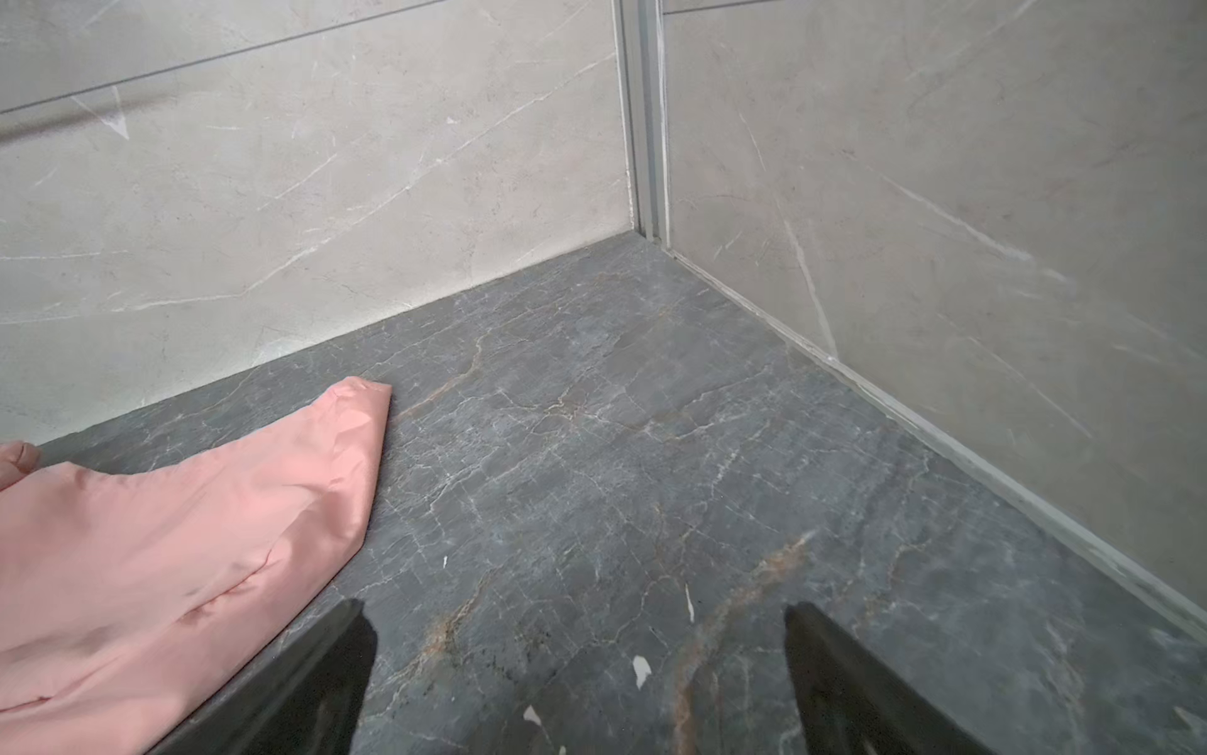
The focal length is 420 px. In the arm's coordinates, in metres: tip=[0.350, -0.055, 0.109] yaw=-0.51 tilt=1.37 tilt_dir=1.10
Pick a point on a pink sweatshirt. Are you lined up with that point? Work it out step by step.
Pink sweatshirt: at (164, 555)
Spot straight below the gripper: (624, 749)
Offset right in the image ~ -0.270 m
Offset up in the image ~ 0.097 m
Image right, in the arm's axes = (cos(yaw), sin(yaw)) = (cos(-0.51), sin(-0.51)) = (0.873, -0.488)
Image up, in the arm's axes = (-sin(yaw), cos(yaw)) = (0.488, 0.873)
Move = offset right * image right + offset up * image up = -0.270 * (0.873, -0.488) + 0.097 * (0.488, 0.873) = (-0.188, 0.216) m
Goal = tip + move = (0.350, -0.055) + (-0.188, 0.216) = (0.162, 0.161) m
Length of the move = sqrt((-0.188)**2 + 0.216**2) = 0.286 m
Lined up (within 0.02 m)? 0.286 >= 0.02, so no
